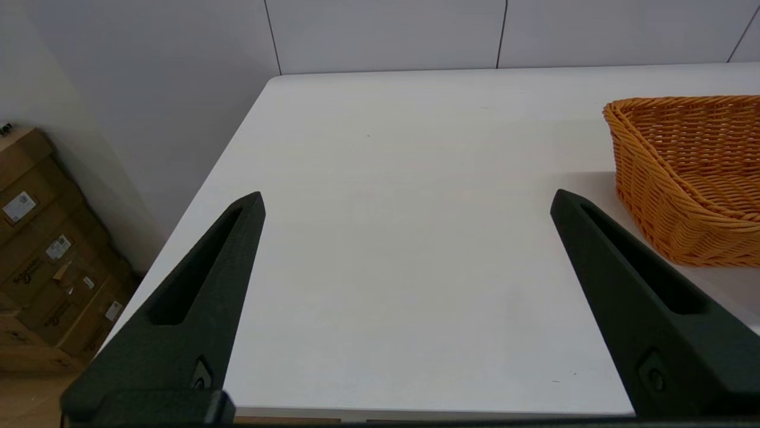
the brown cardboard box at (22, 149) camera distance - 80.9 cm
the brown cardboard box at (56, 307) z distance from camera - 93.1 cm
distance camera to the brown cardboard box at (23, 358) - 95.6 cm
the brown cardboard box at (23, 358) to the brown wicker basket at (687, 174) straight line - 142.1 cm
